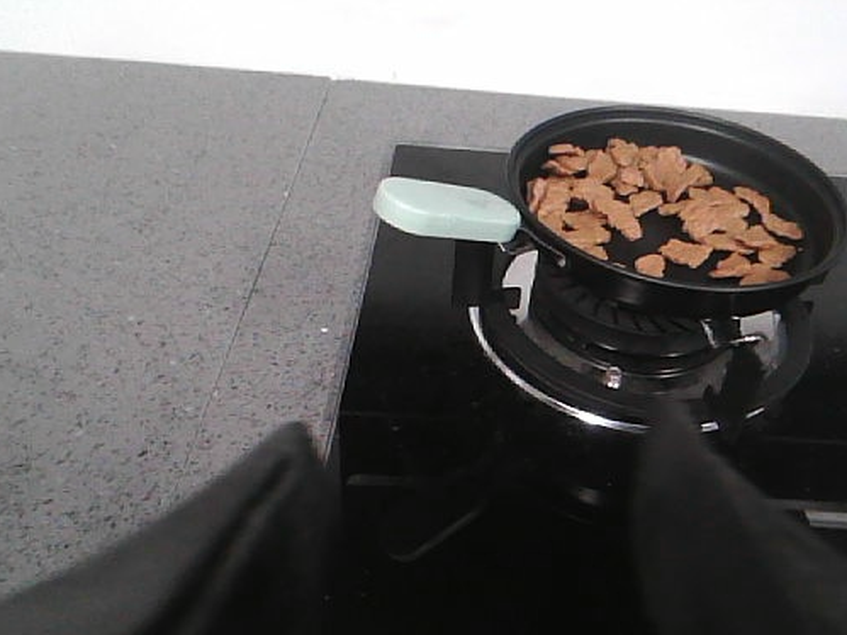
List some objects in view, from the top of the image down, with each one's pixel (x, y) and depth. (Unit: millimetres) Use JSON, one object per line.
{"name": "brown meat piece", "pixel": [625, 153], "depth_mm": 450}
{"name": "brown meat piece", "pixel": [601, 168], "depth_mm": 442}
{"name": "brown meat piece", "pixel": [589, 191], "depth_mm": 421}
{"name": "brown meat piece", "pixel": [756, 199], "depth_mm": 438}
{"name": "brown meat piece", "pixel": [644, 201], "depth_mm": 423}
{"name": "brown meat piece", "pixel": [620, 216], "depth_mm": 405}
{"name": "brown meat piece", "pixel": [589, 218], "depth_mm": 408}
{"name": "brown meat piece", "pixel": [790, 230], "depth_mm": 418}
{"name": "brown meat piece", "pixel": [596, 235], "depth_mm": 395}
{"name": "brown meat piece", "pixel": [756, 236], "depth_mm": 407}
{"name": "brown meat piece", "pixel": [720, 241], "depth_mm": 400}
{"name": "brown meat piece", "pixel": [689, 255], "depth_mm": 391}
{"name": "brown meat piece", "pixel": [773, 257], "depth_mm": 399}
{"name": "brown meat piece", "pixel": [652, 264], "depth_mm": 379}
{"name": "brown meat piece", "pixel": [735, 264], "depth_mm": 390}
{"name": "brown meat piece", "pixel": [759, 274], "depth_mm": 385}

